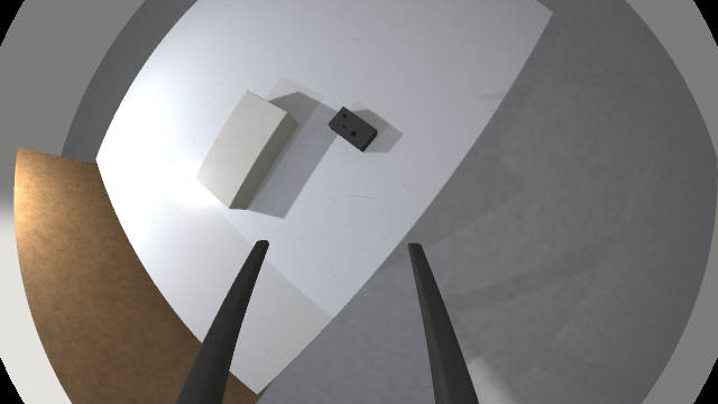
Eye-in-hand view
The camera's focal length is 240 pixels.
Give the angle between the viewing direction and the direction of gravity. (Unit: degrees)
7
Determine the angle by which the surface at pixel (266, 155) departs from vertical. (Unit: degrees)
1
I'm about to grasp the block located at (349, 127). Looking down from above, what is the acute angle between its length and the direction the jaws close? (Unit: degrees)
39
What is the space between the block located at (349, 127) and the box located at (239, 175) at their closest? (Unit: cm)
5.1
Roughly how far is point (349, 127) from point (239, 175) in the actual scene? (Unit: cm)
16.6
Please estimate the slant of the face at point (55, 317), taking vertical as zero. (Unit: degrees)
0
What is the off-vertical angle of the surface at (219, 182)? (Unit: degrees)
90
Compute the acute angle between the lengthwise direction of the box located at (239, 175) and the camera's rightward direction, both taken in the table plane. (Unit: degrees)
57
